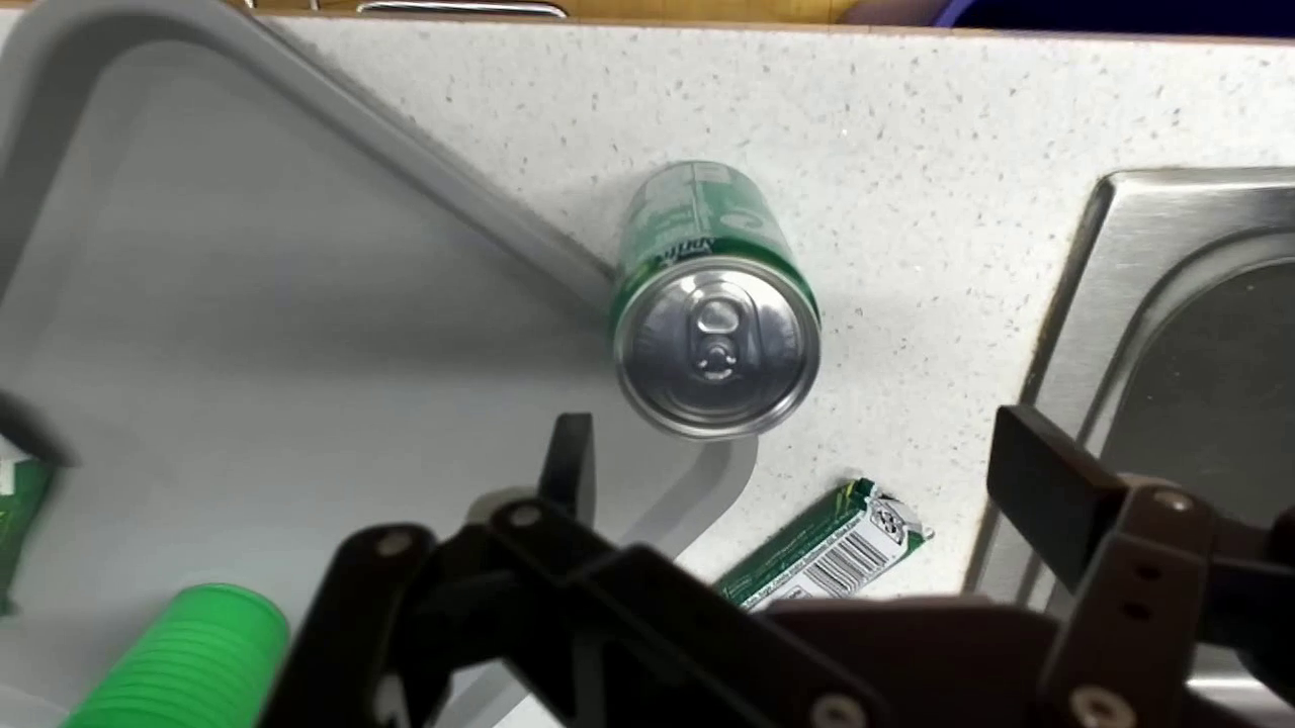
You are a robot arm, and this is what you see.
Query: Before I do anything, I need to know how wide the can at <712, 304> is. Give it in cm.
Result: 5.1 centimeters
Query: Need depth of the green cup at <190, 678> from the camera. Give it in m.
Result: 0.315 meters
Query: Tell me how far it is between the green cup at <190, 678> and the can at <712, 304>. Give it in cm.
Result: 29.1 centimeters
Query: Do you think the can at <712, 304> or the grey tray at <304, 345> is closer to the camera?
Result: the can
